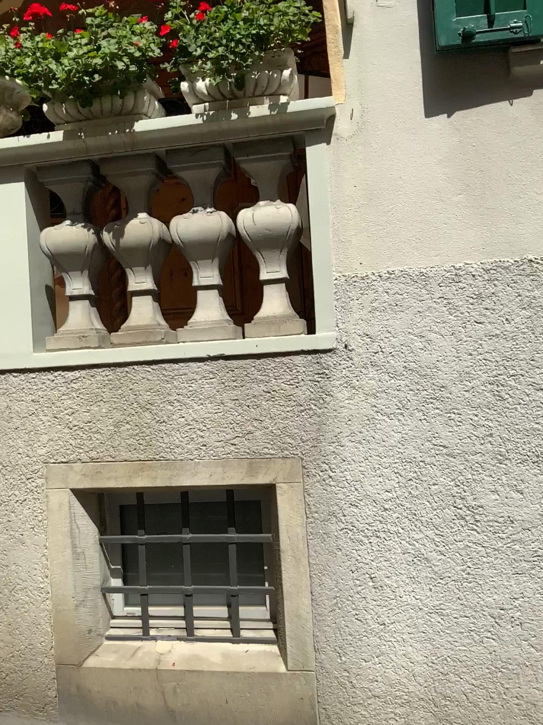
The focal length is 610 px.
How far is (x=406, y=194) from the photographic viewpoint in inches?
89.2

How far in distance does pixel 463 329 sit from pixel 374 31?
45.8 inches

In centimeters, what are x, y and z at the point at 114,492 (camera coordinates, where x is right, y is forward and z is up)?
(-66, 258, -55)

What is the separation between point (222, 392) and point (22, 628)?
126 cm

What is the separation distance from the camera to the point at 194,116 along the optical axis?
2337 mm

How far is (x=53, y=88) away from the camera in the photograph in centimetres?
239

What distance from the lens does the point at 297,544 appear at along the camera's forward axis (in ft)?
7.56

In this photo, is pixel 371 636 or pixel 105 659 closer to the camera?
pixel 371 636

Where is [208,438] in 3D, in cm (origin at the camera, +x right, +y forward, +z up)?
(-25, 238, -30)

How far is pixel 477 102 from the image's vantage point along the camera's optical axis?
7.28ft

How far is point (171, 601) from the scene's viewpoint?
2589 millimetres

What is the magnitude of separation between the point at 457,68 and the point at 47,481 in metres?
2.23

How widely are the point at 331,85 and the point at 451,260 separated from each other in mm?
811

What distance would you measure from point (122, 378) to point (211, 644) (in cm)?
112

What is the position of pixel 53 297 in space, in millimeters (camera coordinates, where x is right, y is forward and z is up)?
(-914, 2570, 271)

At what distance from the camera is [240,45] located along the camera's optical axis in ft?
7.45

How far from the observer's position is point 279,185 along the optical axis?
245cm

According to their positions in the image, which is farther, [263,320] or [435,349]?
[263,320]

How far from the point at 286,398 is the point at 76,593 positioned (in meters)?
1.16

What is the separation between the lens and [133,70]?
90.6 inches
